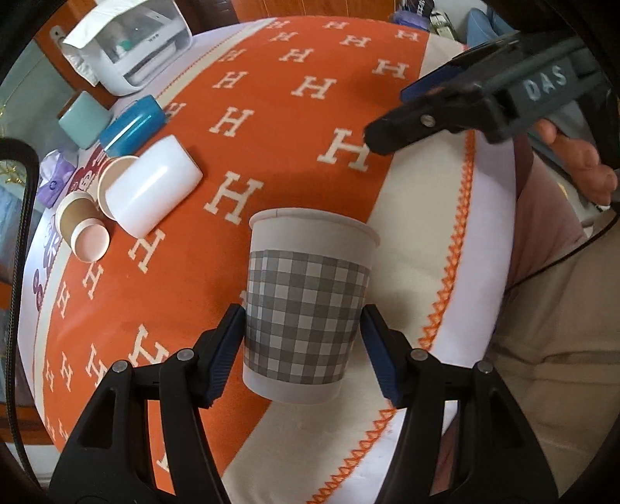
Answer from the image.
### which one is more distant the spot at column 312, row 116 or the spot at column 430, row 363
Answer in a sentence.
When the spot at column 312, row 116 and the spot at column 430, row 363 are compared by camera distance, the farther is the spot at column 312, row 116.

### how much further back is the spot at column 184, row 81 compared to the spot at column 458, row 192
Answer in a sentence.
With the spot at column 458, row 192 set to zero depth, the spot at column 184, row 81 sits at 168 millimetres.

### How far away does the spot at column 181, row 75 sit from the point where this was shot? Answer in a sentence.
The depth of the spot at column 181, row 75 is 361 millimetres.

